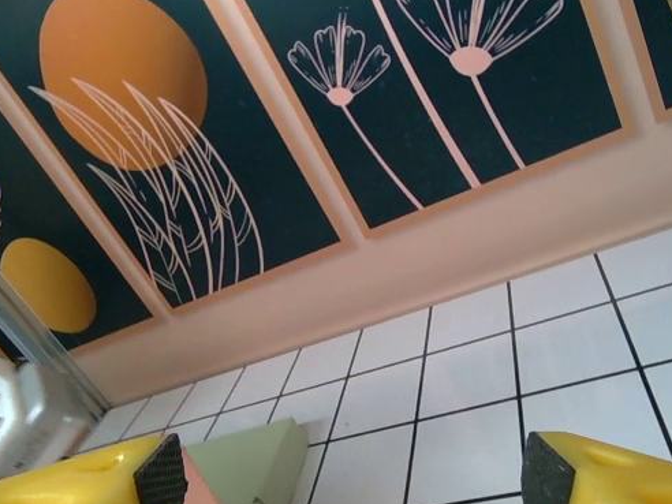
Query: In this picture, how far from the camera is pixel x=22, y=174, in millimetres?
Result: 786 millimetres
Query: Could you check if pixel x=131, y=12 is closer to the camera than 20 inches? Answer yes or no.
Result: no
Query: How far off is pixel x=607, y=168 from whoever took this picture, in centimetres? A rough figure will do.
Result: 59 centimetres
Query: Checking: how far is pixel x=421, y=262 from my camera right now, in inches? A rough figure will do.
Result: 27 inches
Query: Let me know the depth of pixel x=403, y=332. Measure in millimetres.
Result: 660 millimetres
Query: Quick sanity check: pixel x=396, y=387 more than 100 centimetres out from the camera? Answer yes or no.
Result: no
